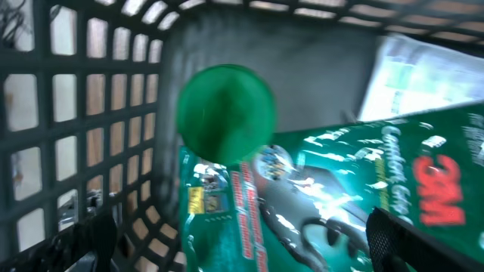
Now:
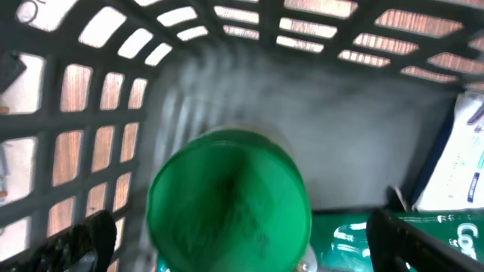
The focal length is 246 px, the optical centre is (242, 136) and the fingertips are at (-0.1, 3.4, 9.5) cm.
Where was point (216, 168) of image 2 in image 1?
[216, 85]
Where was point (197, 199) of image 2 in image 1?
[206, 105]
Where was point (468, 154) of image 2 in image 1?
[390, 78]
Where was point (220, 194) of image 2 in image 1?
[219, 100]
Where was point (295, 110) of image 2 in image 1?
[271, 58]
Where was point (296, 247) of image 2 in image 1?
[267, 130]
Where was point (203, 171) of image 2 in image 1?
[208, 88]
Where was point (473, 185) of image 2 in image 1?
[395, 100]
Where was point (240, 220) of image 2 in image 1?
[232, 115]
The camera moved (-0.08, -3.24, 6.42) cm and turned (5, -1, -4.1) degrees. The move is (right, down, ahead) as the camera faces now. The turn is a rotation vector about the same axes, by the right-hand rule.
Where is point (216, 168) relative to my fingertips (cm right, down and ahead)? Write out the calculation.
Same point in image 1: (216, 85)
Lens distortion: small
Corrected for the turn = (216, 85) rotated by (-5, 1, 4.1) degrees = (224, 106)
Disparity in y = 106 - 168 = -62 px
Pixels from centre = 106 - 136 = -30 px
Depth = (focal length * move down - pixels from centre * move ahead) / disparity = (246 * (-3.24) - (-30) * 6.42) / (-62) = (-797.04 - (-192.6)) / (-62) = -604.44 / (-62) = 9.7 cm
Right of the camera = (x - centre x) * depth / focal length = (216 - 242) * 9.7 / 246 = -1.0 cm
Down from the camera = (y - centre y) * depth / focal length = (168 - 136) * 9.7 / 246 = 1.3 cm
From the fingertips = (right, down, depth) - fingertips = (-1.0, 1.3, 9.7) - (-0.1, 3.4, 9.5) = (-0.9, -2.1, 0.2) cm
Is that point where the fingertips would close? maybe
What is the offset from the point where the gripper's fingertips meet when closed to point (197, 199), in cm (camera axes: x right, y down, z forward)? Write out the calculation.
Same point in image 1: (206, 105)
Lens distortion: small
Corrected for the turn = (206, 105) rotated by (-5, 1, 4.1) degrees = (212, 124)
Disparity in y = 124 - 199 = -75 px
Pixels from centre = 124 - 136 = -12 px
Depth = (focal length * move down - pixels from centre * move ahead) / disparity = (246 * (-3.24) - (-12) * 6.42) / (-75) = (-797.04 - (-77.04)) / (-75) = -720 / (-75) = 9.6 cm
Right of the camera = (x - centre x) * depth / focal length = (197 - 242) * 9.6 / 246 = -1.8 cm
Down from the camera = (y - centre y) * depth / focal length = (199 - 136) * 9.6 / 246 = 2.5 cm
From the fingertips = (right, down, depth) - fingertips = (-1.8, 2.5, 9.6) - (-0.1, 3.4, 9.5) = (-1.7, -0.9, 0.1) cm
Is that point where the fingertips would close? yes
